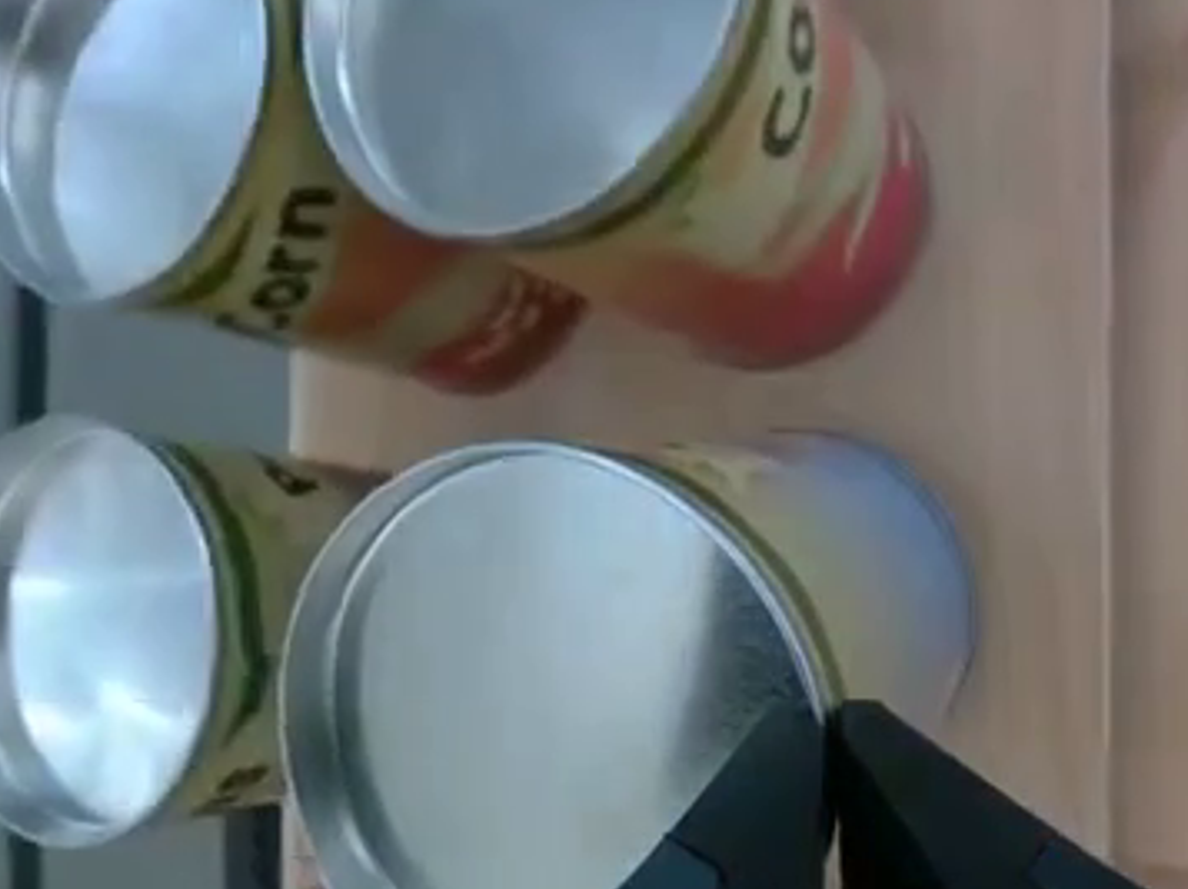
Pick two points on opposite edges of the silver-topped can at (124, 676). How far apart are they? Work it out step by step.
True span: about 5.7 cm
Endpoints: (94, 839), (169, 444)
Span in the image = sqrt((169 - 94)^2 + (839 - 444)^2) = 402 px
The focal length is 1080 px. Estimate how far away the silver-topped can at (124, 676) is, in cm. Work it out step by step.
Depth = focal length * true span / span in the image = 1080 * 5.7 / 402 = 15.3 cm
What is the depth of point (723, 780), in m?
0.085
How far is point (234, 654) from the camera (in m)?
0.149
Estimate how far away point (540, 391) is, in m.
0.232
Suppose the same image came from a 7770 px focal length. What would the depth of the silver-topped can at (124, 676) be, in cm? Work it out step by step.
Depth = focal length * true span / span in the image = 7770 * 5.7 / 402 = 110.2 cm
